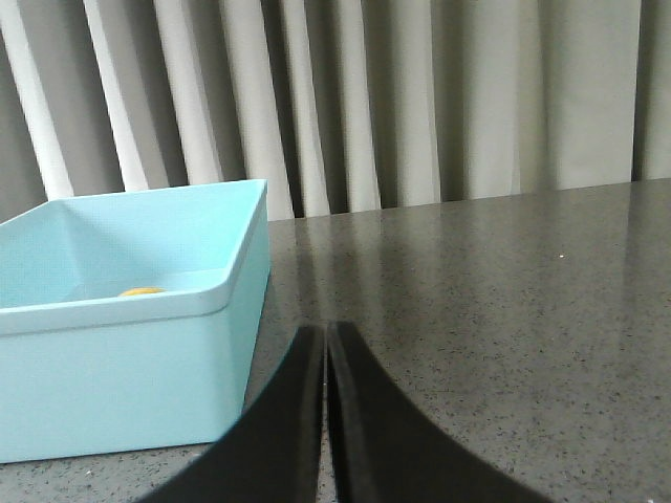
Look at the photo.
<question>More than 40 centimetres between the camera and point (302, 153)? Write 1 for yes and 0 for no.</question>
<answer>1</answer>
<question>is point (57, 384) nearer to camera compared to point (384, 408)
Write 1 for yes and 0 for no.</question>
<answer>0</answer>
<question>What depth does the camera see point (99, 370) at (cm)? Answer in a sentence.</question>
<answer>Its depth is about 28.3 centimetres.</answer>
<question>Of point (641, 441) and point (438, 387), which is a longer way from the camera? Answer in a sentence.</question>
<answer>Point (438, 387) lies farther out.</answer>
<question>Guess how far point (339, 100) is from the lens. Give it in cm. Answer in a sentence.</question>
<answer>I'd estimate 75.0 centimetres.</answer>
